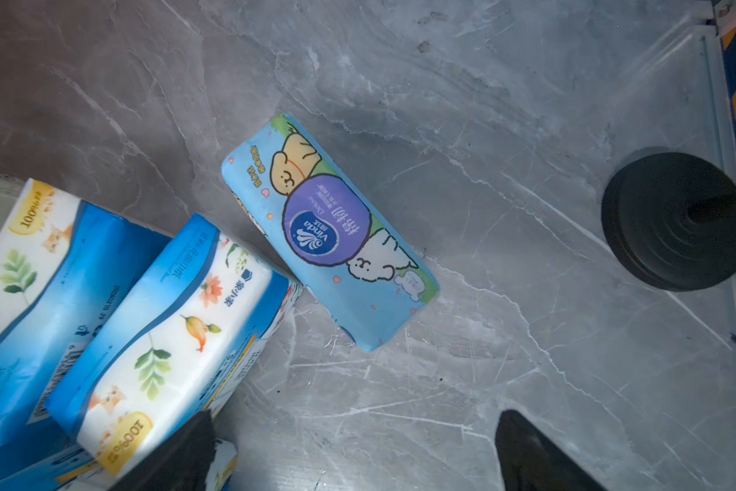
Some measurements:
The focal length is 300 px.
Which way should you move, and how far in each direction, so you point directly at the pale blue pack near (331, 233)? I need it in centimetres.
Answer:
left: 1.6 cm, up: 2.5 cm
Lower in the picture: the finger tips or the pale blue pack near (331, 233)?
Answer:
the finger tips
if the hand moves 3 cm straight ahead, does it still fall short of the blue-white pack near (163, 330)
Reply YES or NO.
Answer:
YES
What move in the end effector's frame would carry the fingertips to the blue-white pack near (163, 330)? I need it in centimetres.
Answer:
left: 11.2 cm, down: 2.2 cm, forward: 7.1 cm
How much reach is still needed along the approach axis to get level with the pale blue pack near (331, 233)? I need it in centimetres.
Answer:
9.2 cm
